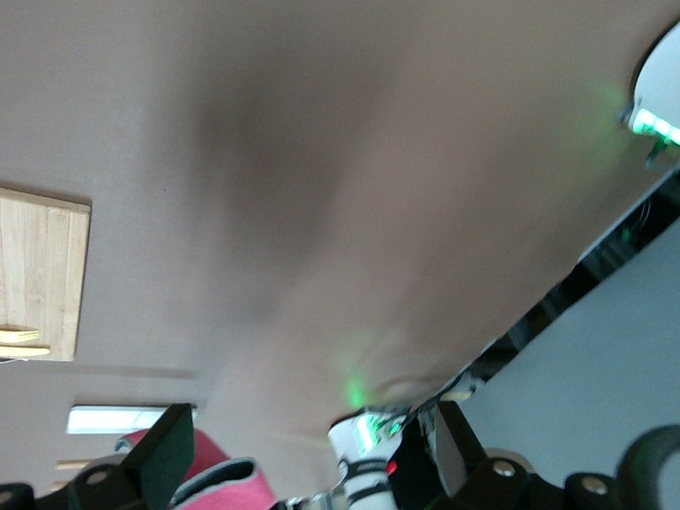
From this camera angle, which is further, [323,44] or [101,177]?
[101,177]

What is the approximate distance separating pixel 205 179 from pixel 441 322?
56.4cm

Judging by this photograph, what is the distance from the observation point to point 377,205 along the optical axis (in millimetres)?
582

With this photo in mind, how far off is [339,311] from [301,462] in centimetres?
77.3

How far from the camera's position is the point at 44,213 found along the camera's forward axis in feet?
1.543

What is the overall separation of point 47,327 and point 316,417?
0.662 meters

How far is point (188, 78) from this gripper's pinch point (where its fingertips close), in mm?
374

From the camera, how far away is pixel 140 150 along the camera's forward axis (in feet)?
1.493

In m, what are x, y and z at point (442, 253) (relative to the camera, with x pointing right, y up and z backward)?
(0.167, 0.005, -0.690)

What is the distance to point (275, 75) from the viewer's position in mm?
428

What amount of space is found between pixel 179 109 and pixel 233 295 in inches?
12.27

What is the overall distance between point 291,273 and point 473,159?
12.40 inches

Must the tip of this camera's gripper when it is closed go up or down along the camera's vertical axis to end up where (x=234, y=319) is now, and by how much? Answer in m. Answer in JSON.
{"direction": "down", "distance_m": 0.047}

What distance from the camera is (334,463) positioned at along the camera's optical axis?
1.358 m

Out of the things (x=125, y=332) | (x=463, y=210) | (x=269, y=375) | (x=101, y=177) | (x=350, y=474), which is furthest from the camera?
(x=350, y=474)

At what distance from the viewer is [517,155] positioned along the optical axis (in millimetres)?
570

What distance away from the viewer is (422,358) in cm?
94.9

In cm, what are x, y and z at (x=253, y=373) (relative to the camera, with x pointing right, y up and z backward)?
(-18.2, -23.9, -83.9)

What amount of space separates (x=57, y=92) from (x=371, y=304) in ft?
1.784

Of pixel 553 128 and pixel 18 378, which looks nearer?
pixel 553 128

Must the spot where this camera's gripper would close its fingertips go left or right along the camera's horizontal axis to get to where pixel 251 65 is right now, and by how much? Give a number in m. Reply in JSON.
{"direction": "left", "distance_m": 0.082}

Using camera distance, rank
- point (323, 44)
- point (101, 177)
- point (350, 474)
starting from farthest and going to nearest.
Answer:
point (350, 474) → point (101, 177) → point (323, 44)

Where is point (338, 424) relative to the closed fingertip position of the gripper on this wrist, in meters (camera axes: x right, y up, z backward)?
(-0.001, -0.392, -0.940)

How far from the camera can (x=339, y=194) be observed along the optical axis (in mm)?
556

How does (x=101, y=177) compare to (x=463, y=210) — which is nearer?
(x=101, y=177)

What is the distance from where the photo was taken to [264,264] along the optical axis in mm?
618

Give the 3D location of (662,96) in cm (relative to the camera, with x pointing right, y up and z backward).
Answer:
(39.8, 20.0, -50.7)
